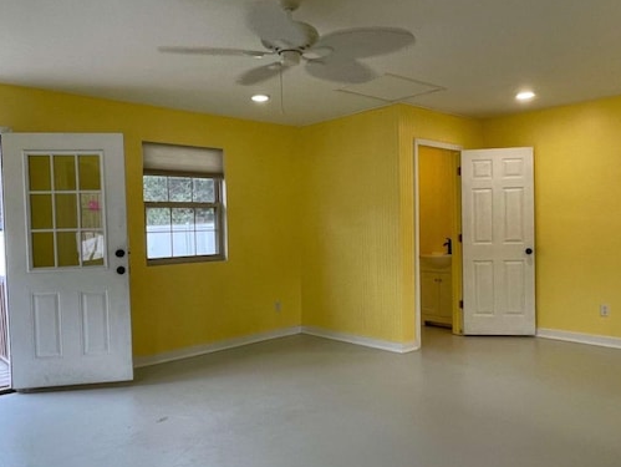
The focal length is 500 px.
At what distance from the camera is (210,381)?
4.00m

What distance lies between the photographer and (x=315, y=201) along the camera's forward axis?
5.61 meters

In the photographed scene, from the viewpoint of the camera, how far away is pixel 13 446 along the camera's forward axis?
290cm

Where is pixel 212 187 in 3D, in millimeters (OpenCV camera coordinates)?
(-1005, -470, 5180)

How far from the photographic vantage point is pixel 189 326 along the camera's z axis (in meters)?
4.90

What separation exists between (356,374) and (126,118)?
118 inches

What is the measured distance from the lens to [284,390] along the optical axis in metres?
3.72

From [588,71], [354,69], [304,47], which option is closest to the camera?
[304,47]

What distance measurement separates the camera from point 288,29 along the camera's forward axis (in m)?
2.46

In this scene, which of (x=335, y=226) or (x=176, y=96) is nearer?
(x=176, y=96)

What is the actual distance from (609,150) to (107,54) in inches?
172

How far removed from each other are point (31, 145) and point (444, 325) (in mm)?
4568

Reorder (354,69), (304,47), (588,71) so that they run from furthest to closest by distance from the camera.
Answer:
(588,71) → (354,69) → (304,47)

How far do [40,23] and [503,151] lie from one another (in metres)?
4.26

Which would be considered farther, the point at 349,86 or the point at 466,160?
the point at 466,160

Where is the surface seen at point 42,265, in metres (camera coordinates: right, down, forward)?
(-2.10, 0.26, 4.00)

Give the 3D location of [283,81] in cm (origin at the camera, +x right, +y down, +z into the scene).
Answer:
(-21, -119, 394)

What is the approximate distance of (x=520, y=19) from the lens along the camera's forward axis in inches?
110

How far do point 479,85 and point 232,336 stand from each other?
11.1ft

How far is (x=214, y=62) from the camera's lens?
350 cm

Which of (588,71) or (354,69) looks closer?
(354,69)

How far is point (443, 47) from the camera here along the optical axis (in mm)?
3254

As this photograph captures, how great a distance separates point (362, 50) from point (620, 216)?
131 inches
